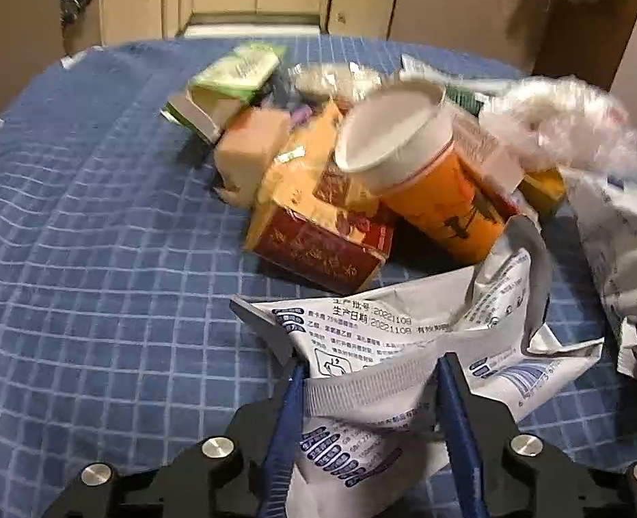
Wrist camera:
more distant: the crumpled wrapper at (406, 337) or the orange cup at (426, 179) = The orange cup
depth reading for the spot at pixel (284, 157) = 207 millimeters
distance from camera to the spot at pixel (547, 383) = 128 millimeters
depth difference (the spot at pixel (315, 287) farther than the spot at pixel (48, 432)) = 60 millimeters
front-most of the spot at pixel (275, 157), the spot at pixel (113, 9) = The spot at pixel (275, 157)
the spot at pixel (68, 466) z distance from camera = 118 millimeters
